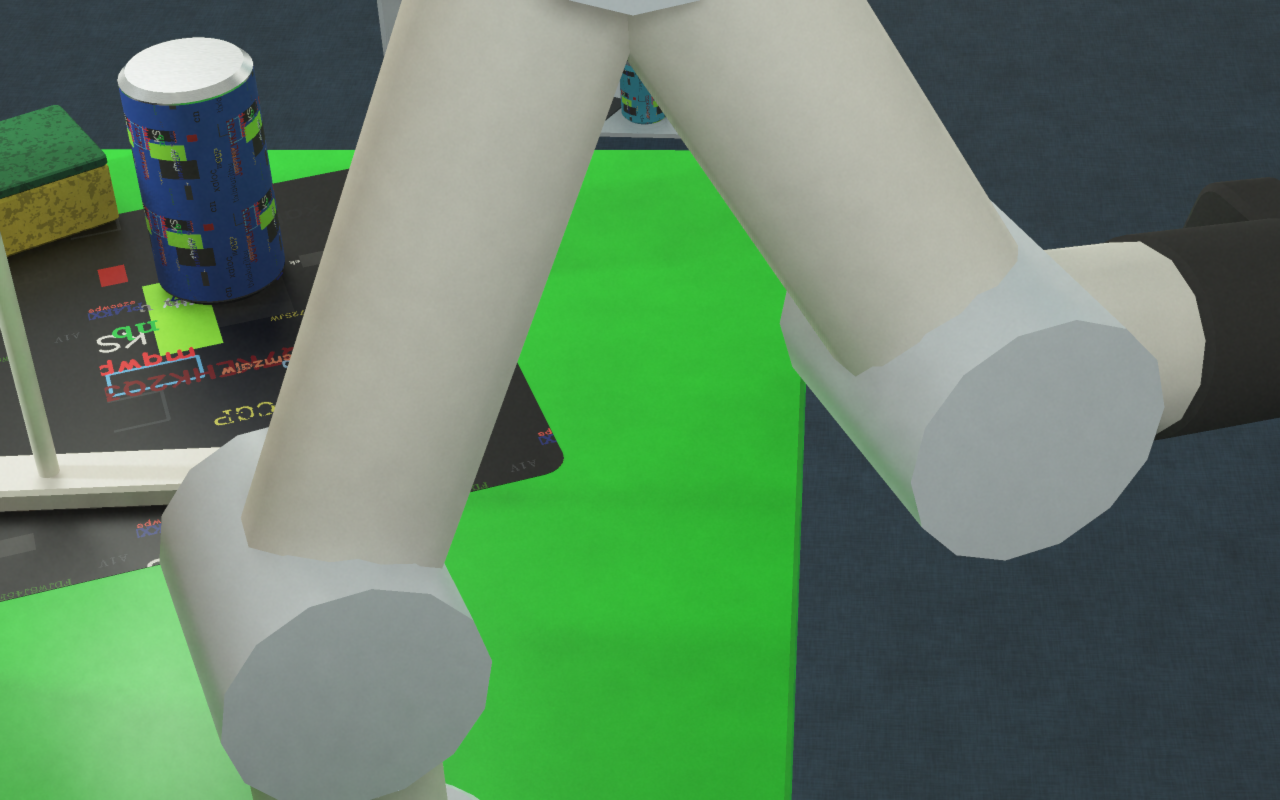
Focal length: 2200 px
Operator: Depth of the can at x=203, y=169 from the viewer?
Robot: approx. 1077 millimeters
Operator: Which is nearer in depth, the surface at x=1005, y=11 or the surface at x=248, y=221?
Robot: the surface at x=248, y=221
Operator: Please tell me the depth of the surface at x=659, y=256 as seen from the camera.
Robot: approx. 1146 millimeters
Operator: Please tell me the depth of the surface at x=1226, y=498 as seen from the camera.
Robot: approx. 2330 millimeters
